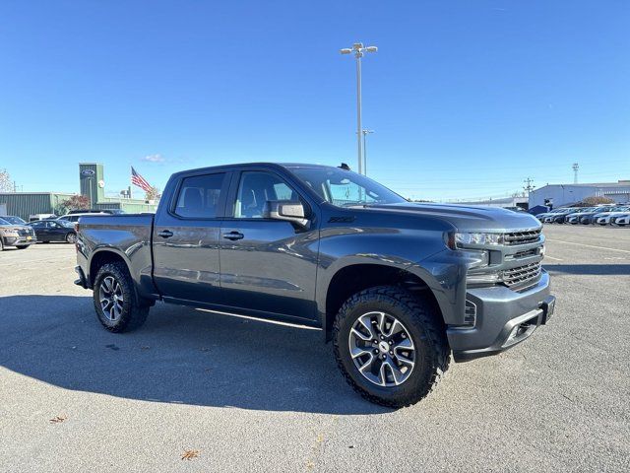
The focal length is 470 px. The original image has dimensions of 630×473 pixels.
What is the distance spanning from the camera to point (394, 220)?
3629 mm

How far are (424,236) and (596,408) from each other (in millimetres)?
1824

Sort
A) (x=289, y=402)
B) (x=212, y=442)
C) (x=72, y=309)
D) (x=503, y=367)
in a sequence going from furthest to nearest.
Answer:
1. (x=72, y=309)
2. (x=503, y=367)
3. (x=289, y=402)
4. (x=212, y=442)

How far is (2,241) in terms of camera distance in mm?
18906

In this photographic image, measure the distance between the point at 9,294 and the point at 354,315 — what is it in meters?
7.66

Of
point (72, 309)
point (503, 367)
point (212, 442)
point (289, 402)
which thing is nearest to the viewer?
point (212, 442)

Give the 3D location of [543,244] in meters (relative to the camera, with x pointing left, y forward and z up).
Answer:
(-2.01, 4.14, -0.07)

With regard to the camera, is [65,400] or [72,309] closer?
[65,400]

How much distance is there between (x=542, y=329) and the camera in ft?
18.5

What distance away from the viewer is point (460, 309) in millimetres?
3303

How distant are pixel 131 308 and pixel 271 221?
247cm

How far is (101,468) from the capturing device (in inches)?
112

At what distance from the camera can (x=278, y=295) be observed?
4.29m

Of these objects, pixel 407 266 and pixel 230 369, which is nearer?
pixel 407 266

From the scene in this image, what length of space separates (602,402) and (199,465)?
3014mm

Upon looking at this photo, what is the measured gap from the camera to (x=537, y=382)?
13.3ft

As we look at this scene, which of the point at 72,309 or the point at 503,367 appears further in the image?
the point at 72,309

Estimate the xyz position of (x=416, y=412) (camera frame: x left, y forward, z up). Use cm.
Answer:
(-77, 354, -132)

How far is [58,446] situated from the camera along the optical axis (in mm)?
3102

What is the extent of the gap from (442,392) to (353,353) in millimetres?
823

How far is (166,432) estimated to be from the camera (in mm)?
3277

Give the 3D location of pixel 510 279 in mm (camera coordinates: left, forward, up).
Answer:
(-1469, 3543, -322)

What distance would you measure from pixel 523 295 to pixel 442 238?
781 millimetres
